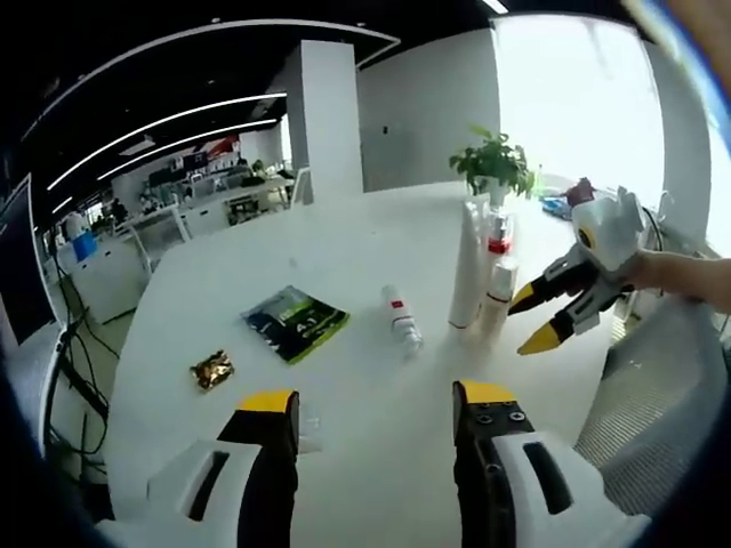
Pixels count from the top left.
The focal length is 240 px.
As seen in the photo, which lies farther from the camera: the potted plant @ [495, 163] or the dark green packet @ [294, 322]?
The potted plant.
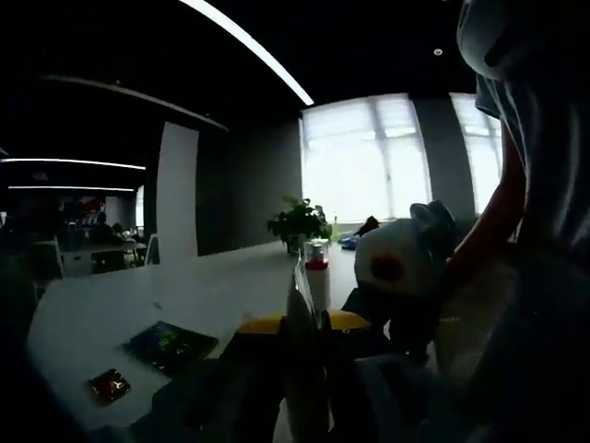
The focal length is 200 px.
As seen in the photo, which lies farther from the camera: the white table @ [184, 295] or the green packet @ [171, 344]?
The white table.
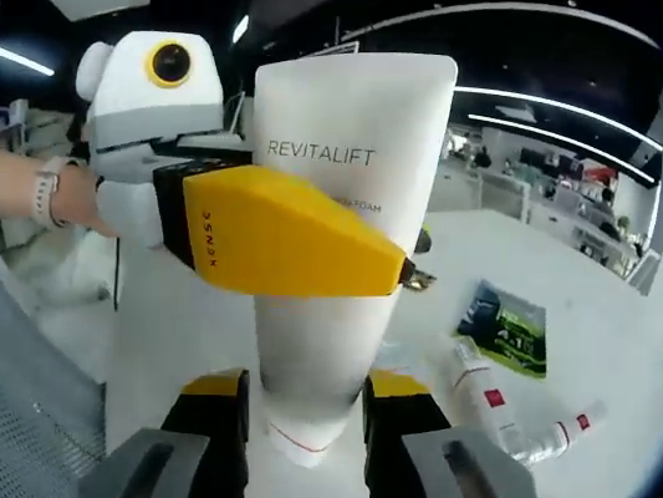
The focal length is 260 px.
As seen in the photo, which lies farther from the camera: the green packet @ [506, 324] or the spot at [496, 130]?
The spot at [496, 130].
